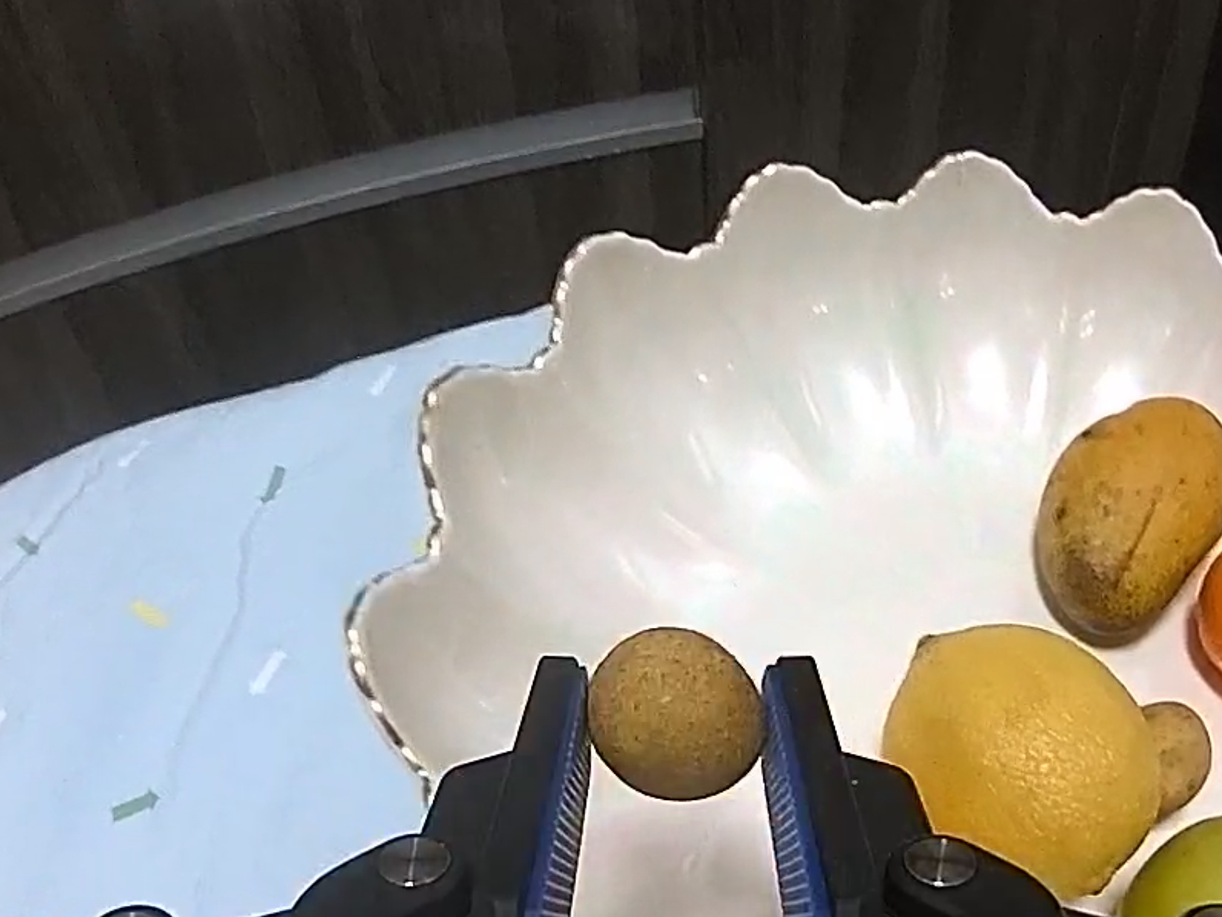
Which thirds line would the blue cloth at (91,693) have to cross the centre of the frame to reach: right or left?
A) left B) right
B
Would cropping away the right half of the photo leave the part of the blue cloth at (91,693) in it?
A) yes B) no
A
